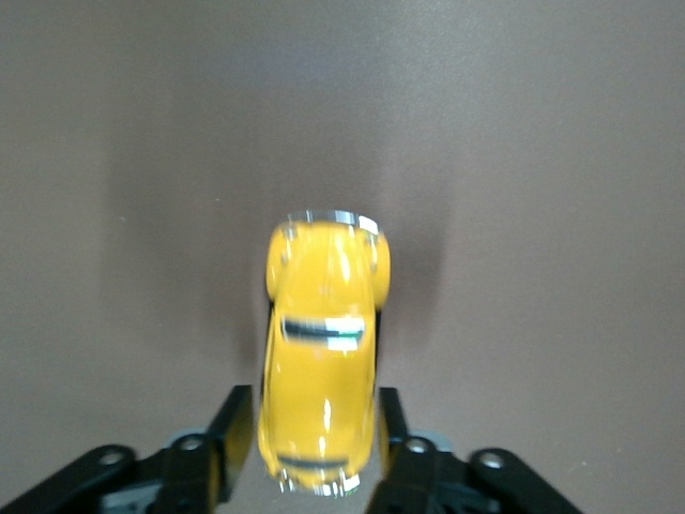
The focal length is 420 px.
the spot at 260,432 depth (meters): 0.145
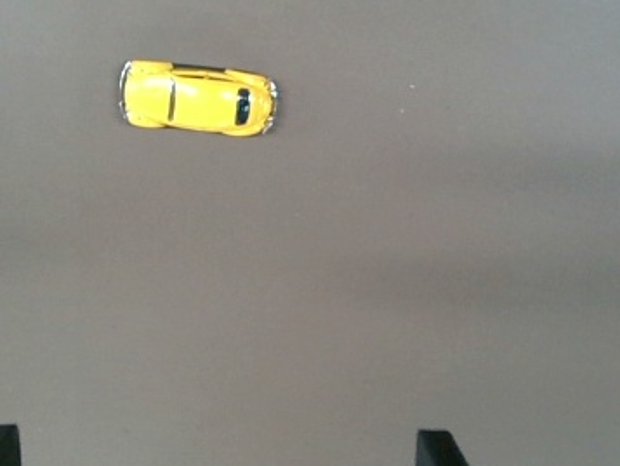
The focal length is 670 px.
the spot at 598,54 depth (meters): 0.497
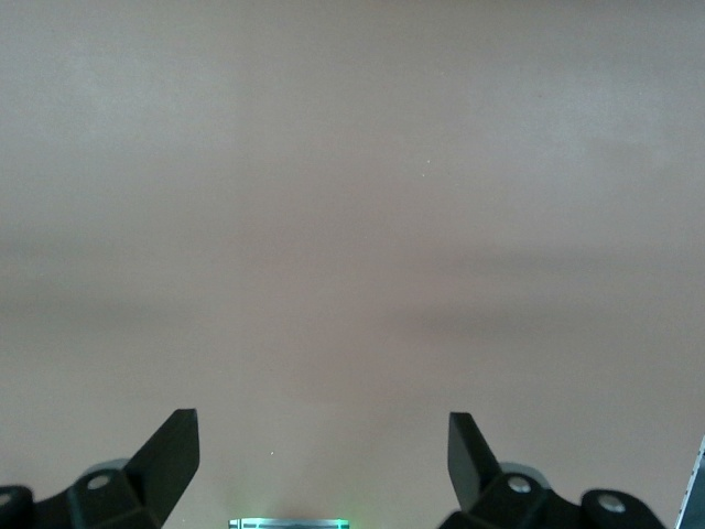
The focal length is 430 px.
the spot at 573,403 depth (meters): 0.669
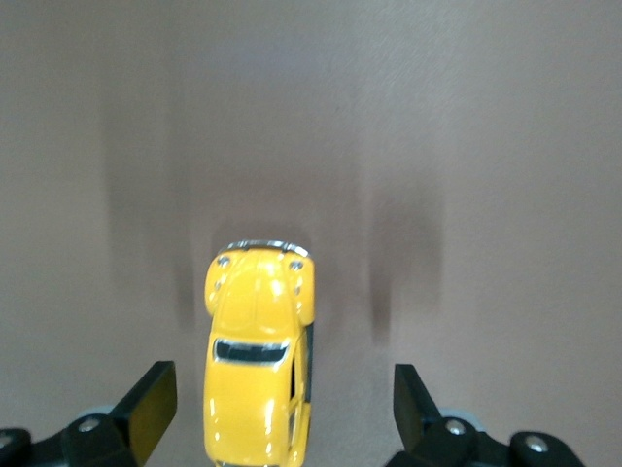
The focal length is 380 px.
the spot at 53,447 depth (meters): 0.101
